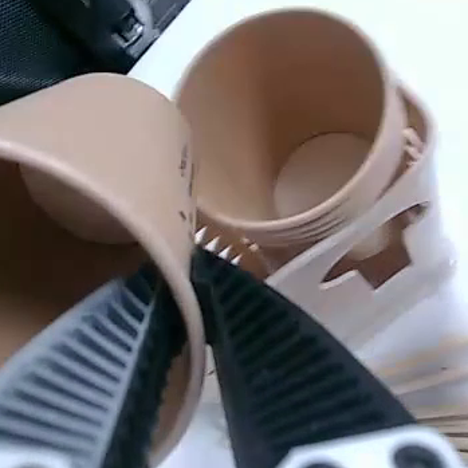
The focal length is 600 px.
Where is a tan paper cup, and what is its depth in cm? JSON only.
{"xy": [291, 105], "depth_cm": 23.5}
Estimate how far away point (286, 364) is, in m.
0.098
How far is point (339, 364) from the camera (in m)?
0.097
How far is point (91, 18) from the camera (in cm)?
53.9
